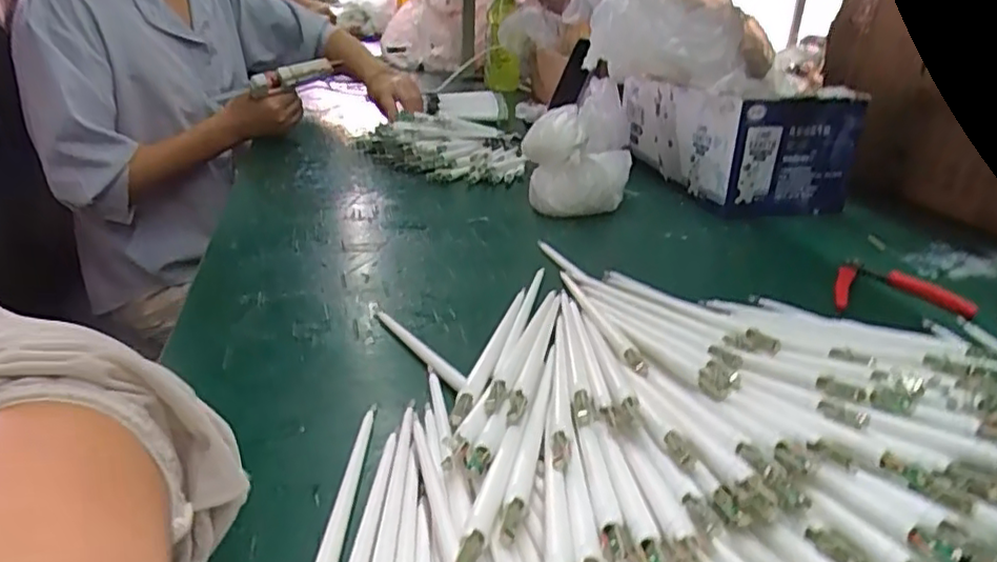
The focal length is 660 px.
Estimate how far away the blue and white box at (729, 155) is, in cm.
84.9
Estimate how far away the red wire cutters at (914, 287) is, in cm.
57.2
